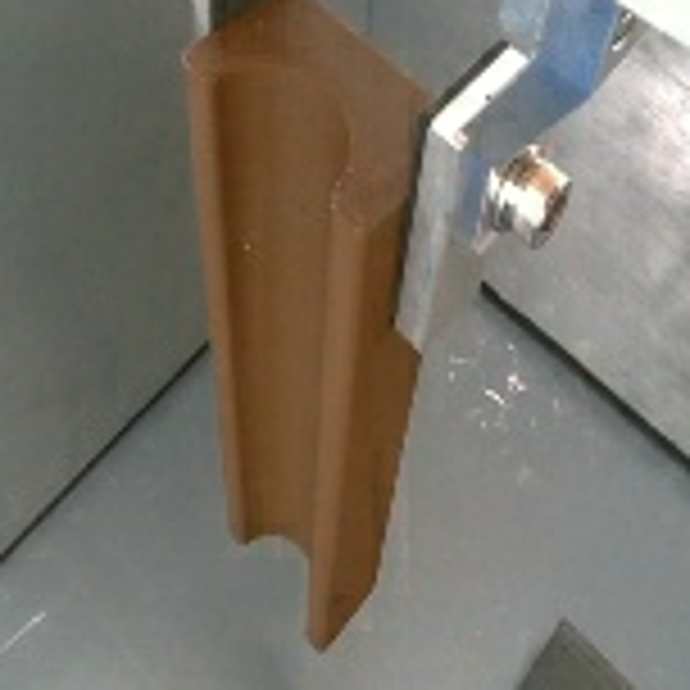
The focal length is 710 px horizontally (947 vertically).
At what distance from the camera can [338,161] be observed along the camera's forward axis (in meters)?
0.138

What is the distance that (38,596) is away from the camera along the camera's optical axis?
12.76 inches

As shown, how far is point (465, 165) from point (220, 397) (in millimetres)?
114

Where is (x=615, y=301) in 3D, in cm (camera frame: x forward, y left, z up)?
(40.4, -14.8, 1.8)

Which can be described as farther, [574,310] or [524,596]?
[574,310]

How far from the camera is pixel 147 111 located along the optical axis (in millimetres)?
359

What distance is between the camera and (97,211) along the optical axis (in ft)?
1.129

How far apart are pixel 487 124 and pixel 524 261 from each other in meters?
0.327

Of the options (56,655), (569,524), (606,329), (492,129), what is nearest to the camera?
(492,129)

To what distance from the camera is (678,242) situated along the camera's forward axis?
39.2cm

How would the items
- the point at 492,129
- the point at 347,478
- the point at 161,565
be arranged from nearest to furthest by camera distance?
1. the point at 492,129
2. the point at 347,478
3. the point at 161,565

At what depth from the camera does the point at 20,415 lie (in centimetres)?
32.4

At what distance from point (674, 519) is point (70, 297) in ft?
1.058

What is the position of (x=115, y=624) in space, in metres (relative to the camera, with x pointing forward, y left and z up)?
(0.324, 0.107, -0.098)

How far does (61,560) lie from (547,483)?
0.251m

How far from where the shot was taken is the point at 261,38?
0.138m

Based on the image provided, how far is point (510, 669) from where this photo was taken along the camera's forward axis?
341 mm

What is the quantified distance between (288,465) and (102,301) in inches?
6.60

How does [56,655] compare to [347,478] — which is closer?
[347,478]

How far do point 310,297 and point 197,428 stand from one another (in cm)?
21.6

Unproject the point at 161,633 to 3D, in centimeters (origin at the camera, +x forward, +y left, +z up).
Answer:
(32.5, 8.6, -10.1)

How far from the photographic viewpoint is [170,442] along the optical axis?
0.368m

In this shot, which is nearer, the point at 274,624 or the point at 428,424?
the point at 274,624
